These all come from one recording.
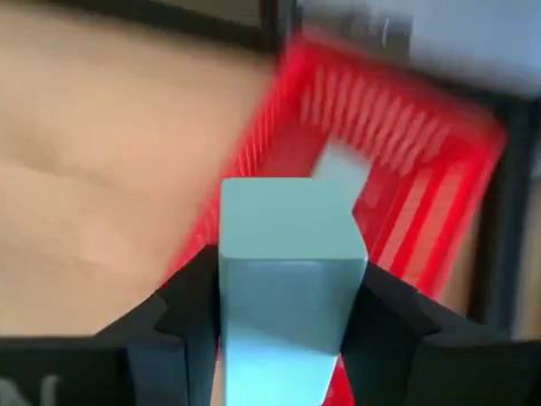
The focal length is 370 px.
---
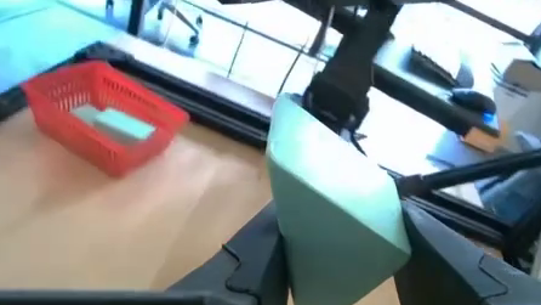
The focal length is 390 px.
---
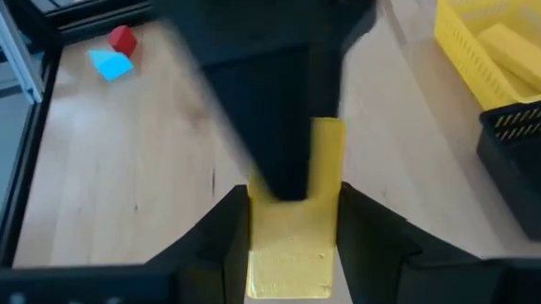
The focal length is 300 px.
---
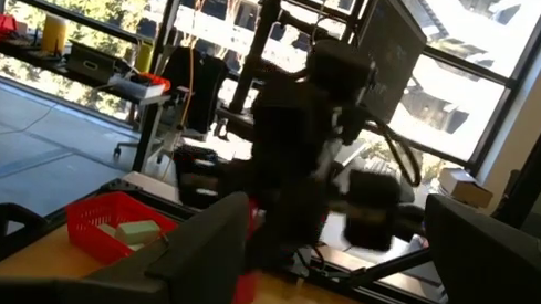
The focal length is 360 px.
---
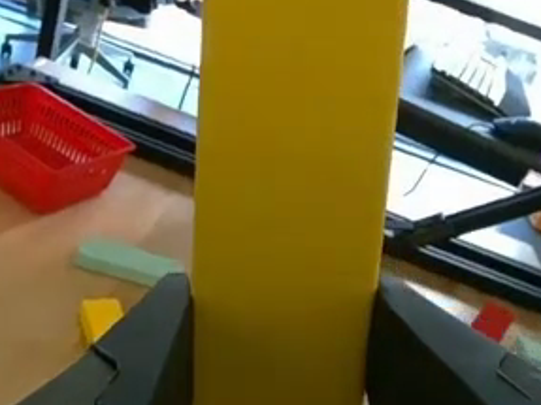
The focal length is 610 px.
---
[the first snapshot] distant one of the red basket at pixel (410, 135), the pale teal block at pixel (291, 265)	the red basket
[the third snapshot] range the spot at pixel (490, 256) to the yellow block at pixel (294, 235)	23.9 centimetres
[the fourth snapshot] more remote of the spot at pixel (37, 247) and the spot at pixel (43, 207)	the spot at pixel (43, 207)
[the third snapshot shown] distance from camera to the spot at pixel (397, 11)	38.0 centimetres
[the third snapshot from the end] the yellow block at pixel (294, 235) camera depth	9.6 centimetres
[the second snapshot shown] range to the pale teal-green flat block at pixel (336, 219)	8.3 centimetres
